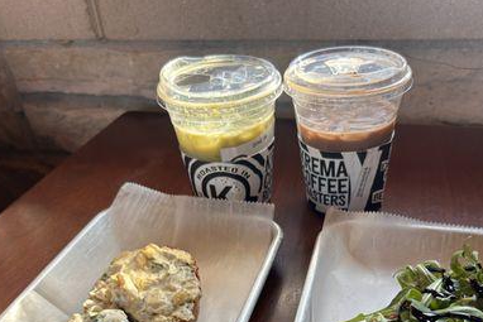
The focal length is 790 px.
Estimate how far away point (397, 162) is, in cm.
73.6
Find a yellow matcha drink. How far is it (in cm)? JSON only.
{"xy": [223, 123], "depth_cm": 63.3}
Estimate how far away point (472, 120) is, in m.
0.79
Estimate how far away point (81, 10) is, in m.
0.81
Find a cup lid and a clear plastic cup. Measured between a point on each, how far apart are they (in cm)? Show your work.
Cup lid: at (348, 72), depth ≈ 62.4 cm
Clear plastic cup: at (347, 121), depth ≈ 61.5 cm
Difference across the image ≈ 4.0 cm
Depth difference = 62.4 − 61.5 = 0.9 cm
Distance = √(difference across the image² + depth difference²) = √(4.0² + 0.9²) = 4.1 cm
